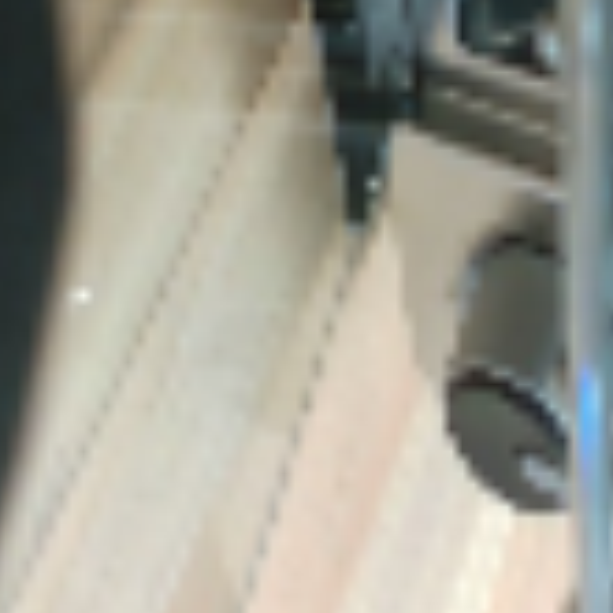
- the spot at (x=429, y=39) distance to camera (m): 0.253
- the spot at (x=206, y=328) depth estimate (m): 0.249
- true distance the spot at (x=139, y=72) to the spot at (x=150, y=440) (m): 0.052
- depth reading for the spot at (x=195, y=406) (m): 0.251
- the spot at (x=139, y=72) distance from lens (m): 0.212
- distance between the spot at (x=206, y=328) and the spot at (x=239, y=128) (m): 0.028
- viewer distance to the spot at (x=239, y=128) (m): 0.245
